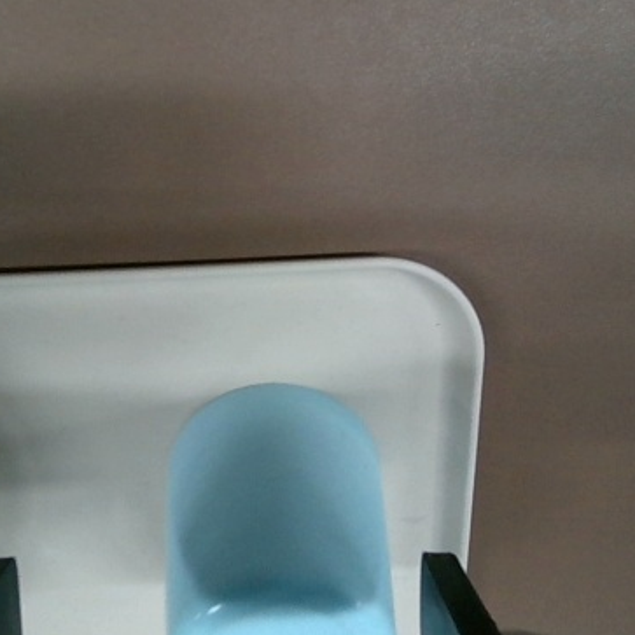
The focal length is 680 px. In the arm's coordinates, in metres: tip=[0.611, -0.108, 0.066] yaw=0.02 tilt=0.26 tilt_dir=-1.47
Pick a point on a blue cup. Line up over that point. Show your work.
Blue cup: pixel (282, 632)
Going straight down, the gripper lands at: (223, 568)
Error right in the picture ≈ 0.013 m
Error up in the picture ≈ -0.007 m
Picture right, in the arm's axes = (cos(yaw), sin(yaw)) = (cos(0.02), sin(0.02)) = (1.000, 0.020)
Picture up, in the arm's axes = (-sin(yaw), cos(yaw)) = (-0.020, 1.000)
Move = error right × picture right + error up × picture up = 0.013 × (1.000, 0.020) + (-0.007) × (-0.020, 1.000) = (0.013, -0.007) m
New position = tip + move = (0.611, -0.108) + (0.013, -0.007) = (0.624, -0.115) m
Length of the move = √(0.013² + (-0.007)²) = 0.015 m
Lined up to begin with (within 0.02 m)? 0.015 < 0.02, so yes
